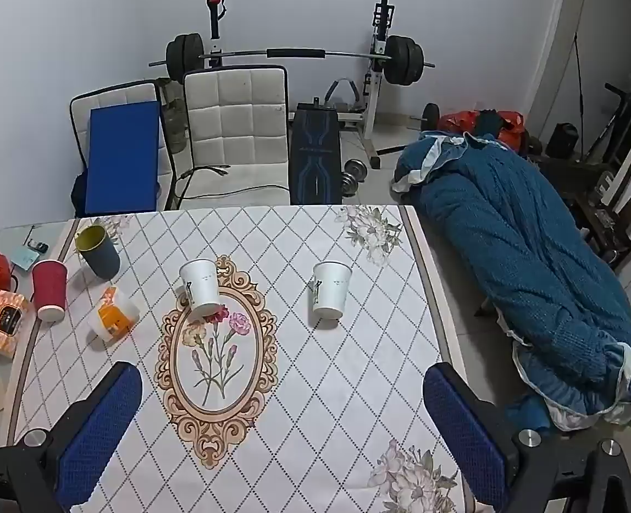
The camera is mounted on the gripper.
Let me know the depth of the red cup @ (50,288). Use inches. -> 21.5 inches
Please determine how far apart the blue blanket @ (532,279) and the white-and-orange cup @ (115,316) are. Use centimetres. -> 138.5 centimetres
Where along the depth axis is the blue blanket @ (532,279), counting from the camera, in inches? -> 45.3 inches
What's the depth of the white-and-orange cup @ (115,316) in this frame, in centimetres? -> 53.3 centimetres
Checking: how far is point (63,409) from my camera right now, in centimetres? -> 45.7 centimetres
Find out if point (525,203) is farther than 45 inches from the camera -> yes
